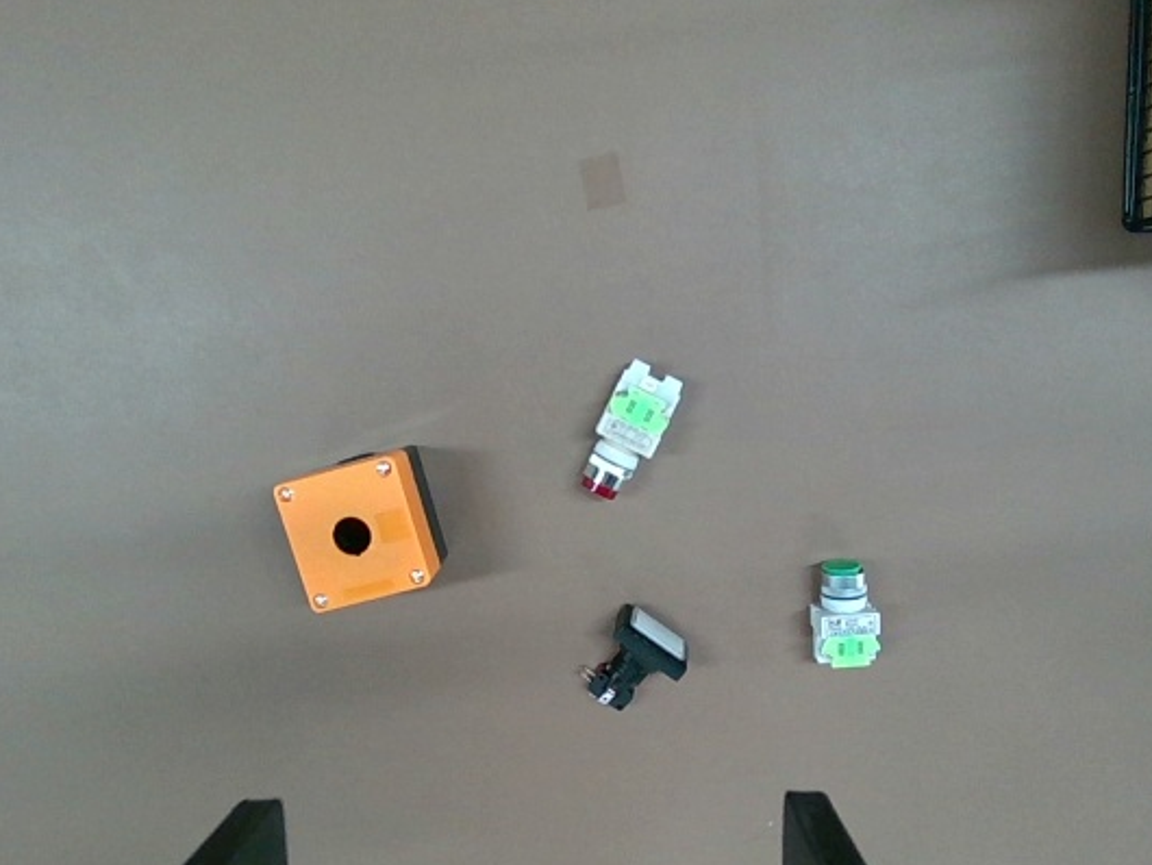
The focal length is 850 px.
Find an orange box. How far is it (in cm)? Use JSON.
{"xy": [361, 529], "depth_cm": 48.1}
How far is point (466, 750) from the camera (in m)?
0.56
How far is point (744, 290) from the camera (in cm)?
51.1
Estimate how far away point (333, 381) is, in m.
0.52
